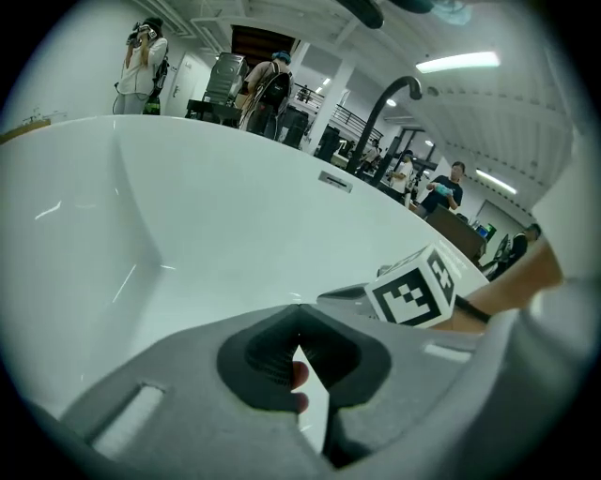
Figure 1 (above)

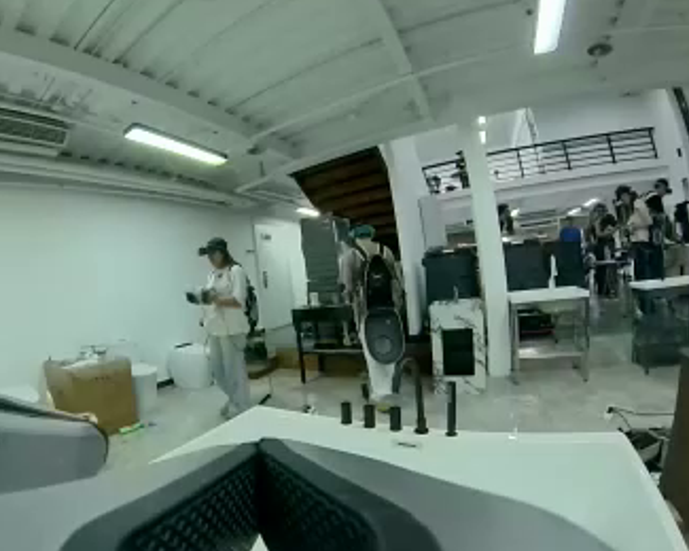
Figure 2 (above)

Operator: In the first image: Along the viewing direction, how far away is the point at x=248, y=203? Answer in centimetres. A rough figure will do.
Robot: About 40 centimetres.
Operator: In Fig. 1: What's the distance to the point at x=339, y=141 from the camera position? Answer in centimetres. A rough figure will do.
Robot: It's 262 centimetres away.
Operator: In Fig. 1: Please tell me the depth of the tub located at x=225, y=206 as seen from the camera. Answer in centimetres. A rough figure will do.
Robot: The tub located at x=225, y=206 sits about 39 centimetres away.
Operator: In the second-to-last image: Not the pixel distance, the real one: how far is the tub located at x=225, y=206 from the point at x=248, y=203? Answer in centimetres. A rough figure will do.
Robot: Roughly 7 centimetres.
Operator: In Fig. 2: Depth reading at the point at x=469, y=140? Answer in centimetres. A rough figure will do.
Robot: Estimated at 324 centimetres.
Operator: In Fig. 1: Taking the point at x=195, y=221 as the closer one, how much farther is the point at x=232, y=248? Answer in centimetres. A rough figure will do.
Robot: Around 7 centimetres, I think.
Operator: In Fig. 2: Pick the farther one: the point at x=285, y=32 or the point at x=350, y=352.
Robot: My answer is the point at x=350, y=352.
